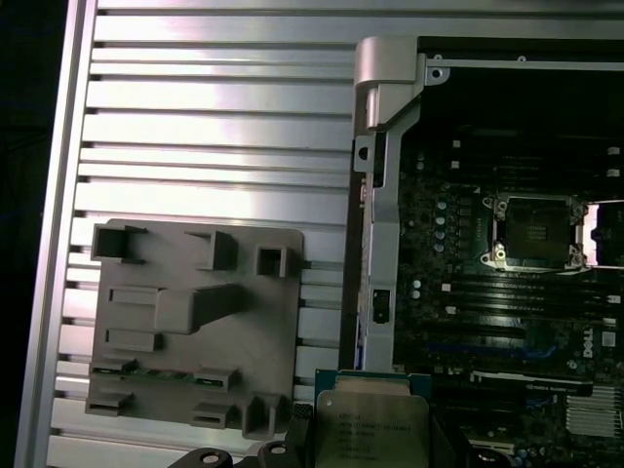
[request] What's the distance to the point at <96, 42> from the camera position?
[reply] Around 43.5 cm.
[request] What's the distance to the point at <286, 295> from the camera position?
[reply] Around 38.9 cm.
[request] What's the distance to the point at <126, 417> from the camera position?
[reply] Around 39.8 cm.
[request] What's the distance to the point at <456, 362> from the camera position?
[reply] Around 30.7 cm.
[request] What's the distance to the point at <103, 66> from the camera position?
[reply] Around 43.1 cm.
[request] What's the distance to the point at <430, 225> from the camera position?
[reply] Around 36.9 cm.
